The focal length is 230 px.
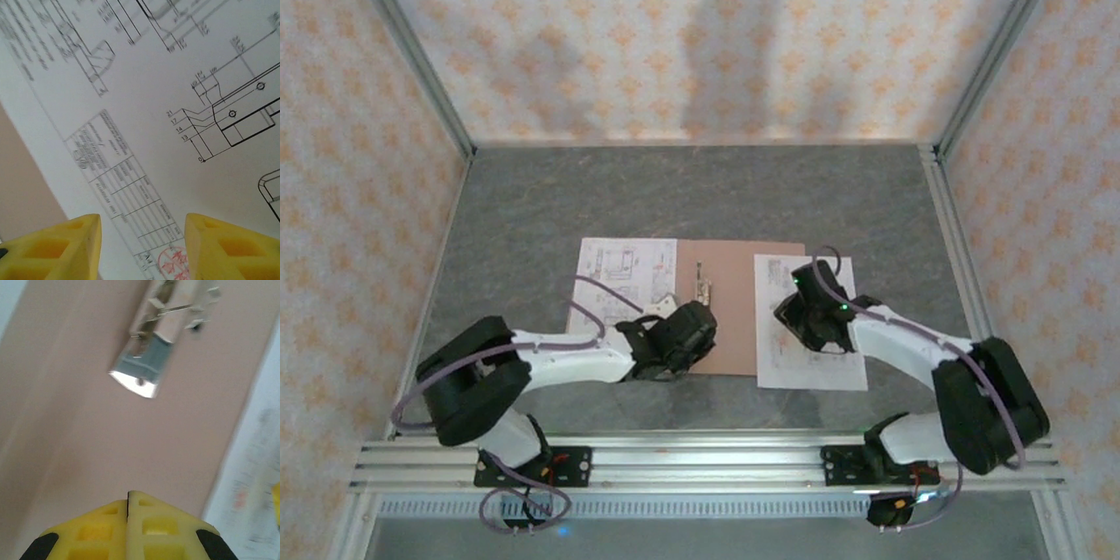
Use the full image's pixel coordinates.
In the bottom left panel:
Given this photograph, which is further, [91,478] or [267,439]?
[267,439]

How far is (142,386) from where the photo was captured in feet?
0.403

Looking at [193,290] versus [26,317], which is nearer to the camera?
[26,317]

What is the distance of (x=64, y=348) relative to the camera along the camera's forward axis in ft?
0.312

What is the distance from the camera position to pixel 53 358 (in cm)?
9.3

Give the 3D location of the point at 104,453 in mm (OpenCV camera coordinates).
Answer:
(-18, 17, 115)

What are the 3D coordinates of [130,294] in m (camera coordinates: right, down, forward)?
(-0.005, -0.060, 0.110)

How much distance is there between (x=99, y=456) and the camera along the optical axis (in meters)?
0.114

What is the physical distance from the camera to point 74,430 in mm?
104

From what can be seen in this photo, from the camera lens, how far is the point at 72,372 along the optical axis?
0.324 feet

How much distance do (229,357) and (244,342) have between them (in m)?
0.022

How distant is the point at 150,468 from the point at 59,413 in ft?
0.213

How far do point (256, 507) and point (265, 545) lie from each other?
0.065 metres

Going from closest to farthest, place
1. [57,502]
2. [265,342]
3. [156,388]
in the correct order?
[57,502]
[156,388]
[265,342]

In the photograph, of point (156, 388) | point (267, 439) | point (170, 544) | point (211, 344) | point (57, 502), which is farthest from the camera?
point (267, 439)

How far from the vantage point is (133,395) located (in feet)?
0.396

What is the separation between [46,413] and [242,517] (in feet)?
0.687

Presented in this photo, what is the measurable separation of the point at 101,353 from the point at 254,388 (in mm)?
145

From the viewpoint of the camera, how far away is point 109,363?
0.109 metres

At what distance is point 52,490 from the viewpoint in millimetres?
103

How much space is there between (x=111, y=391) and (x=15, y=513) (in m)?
0.070

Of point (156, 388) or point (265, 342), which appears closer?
point (156, 388)

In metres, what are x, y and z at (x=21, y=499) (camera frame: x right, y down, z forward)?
(-0.051, 0.034, 0.095)
